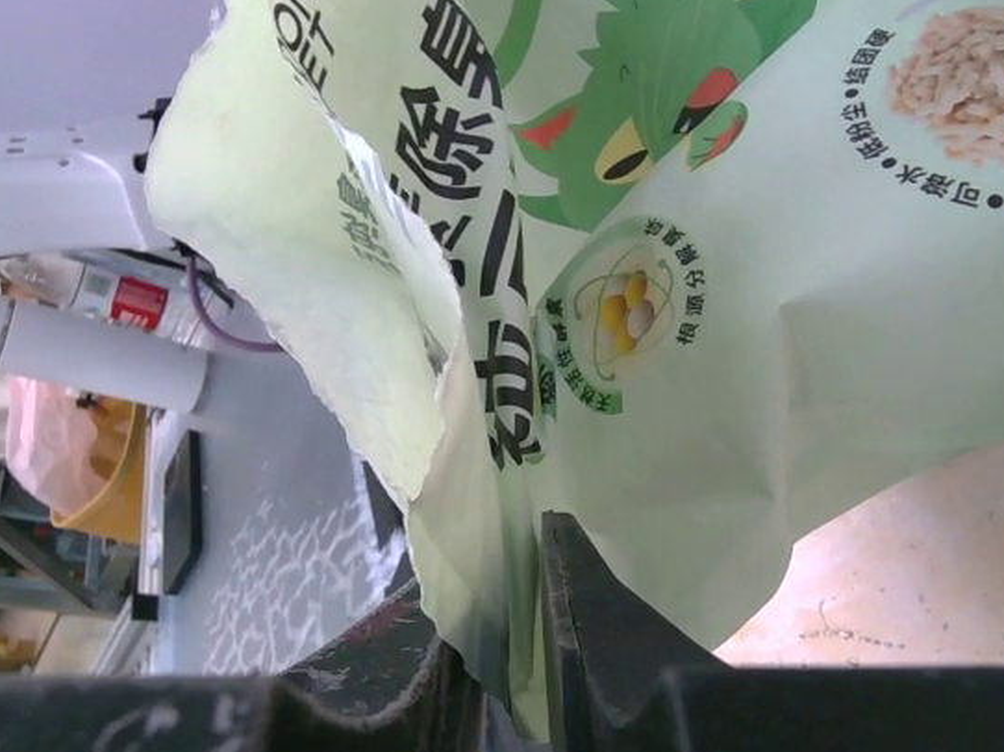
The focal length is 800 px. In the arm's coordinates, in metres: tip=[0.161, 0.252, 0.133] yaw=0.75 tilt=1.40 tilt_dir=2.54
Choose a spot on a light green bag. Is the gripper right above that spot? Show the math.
Light green bag: pixel (899, 191)
Going straight down, the gripper lands at: (656, 556)
Error right in the picture ≈ 0.058 m
Error up in the picture ≈ 0.071 m
Picture right, in the arm's axes = (cos(yaw), sin(yaw)) = (cos(0.75), sin(0.75)) = (0.732, 0.682)
Picture up, in the arm's axes = (-sin(yaw), cos(yaw)) = (-0.682, 0.732)
Move = error right × picture right + error up × picture up = 0.058 × (0.732, 0.682) + 0.071 × (-0.682, 0.732) = (-0.006, 0.092) m
New position = tip + move = (0.161, 0.252) + (-0.006, 0.092) = (0.155, 0.344) m
Length of the move = √((-0.006)² + 0.092²) = 0.092 m
Lined up (within 0.02 m)? 0.092 ≥ 0.02, so no
